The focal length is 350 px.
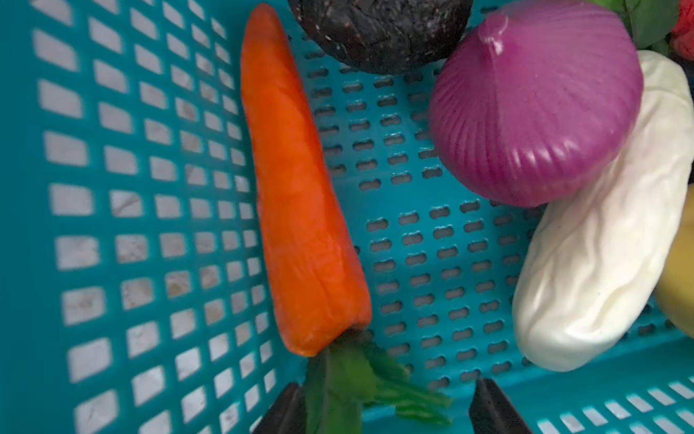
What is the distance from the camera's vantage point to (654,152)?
0.11 metres

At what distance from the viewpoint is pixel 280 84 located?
0.524ft

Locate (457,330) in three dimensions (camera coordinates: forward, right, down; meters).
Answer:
(0.185, 0.060, 0.057)

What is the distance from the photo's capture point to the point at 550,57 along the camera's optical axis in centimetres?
10.5

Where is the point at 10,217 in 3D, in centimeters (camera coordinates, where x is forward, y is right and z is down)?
(8.7, -7.2, 0.0)

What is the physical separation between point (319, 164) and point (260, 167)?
2.6 centimetres

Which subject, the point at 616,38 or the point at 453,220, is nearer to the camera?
the point at 616,38

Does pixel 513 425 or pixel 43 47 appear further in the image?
pixel 43 47

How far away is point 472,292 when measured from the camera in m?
0.18

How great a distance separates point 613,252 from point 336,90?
144 millimetres

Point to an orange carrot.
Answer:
(298, 177)

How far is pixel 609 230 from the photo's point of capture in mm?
116

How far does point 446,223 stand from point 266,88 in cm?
10.8

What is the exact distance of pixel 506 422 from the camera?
0.240ft

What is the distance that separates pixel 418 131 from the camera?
0.18 meters

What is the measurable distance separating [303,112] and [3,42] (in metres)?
0.09

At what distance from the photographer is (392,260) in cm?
18.5

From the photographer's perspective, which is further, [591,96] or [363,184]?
[363,184]
